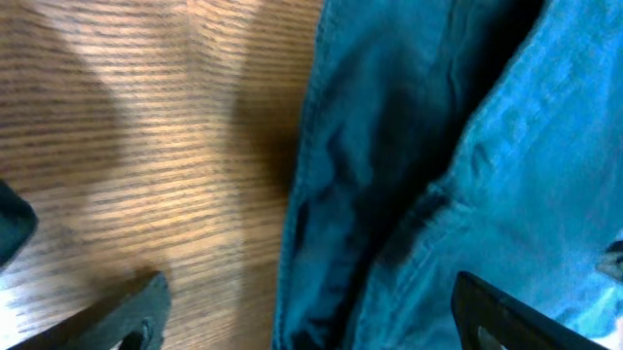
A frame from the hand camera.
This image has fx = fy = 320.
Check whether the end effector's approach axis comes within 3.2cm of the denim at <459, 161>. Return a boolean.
false

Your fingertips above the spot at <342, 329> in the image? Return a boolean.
true

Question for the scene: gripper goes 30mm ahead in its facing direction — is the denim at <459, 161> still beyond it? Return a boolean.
true

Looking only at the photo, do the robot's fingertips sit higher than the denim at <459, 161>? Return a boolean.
false

